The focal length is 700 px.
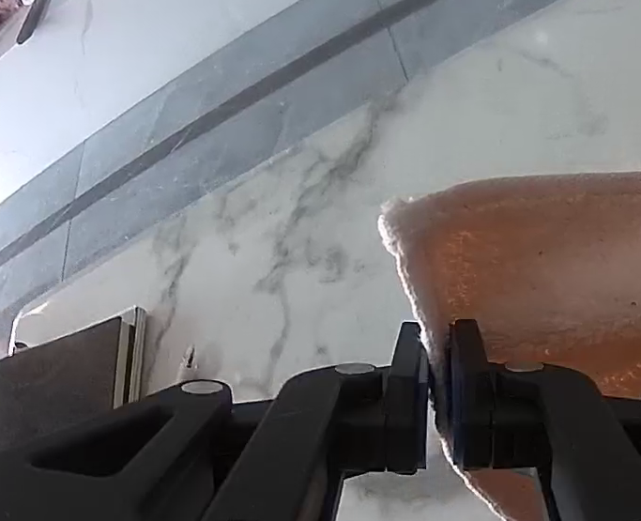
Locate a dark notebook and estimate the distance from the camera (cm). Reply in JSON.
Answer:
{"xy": [64, 382], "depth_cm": 44.1}

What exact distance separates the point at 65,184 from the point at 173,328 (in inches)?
47.65

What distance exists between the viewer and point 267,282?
0.421m

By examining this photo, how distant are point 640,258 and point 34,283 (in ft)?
4.676

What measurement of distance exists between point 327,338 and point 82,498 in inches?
11.97

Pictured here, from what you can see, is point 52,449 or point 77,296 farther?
point 77,296

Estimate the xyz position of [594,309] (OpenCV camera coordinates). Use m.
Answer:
(0.061, 0.012, 0.150)

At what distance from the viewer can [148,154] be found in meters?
1.390

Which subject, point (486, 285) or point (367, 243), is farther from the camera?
point (367, 243)

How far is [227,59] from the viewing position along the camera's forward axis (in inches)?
55.78

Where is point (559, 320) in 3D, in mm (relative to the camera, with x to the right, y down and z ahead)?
(53, 14, 151)

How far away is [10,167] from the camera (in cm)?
161.1

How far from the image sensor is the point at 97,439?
3.44 inches

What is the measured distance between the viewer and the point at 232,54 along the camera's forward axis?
1416 mm

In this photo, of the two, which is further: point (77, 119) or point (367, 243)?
point (77, 119)

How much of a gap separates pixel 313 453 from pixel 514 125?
32.9 cm

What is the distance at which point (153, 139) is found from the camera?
140.8 cm

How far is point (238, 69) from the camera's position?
137.0 centimetres

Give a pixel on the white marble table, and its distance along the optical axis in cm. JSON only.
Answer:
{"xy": [618, 53], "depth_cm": 36.3}
